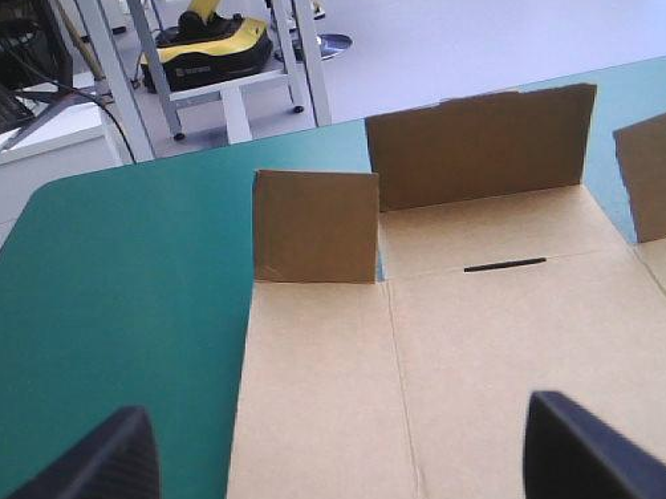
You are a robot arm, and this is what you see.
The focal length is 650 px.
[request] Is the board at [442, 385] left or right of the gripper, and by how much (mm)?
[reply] right: 67 mm
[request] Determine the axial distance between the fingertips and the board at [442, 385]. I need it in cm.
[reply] 24.1 cm
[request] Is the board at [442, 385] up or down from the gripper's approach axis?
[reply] down
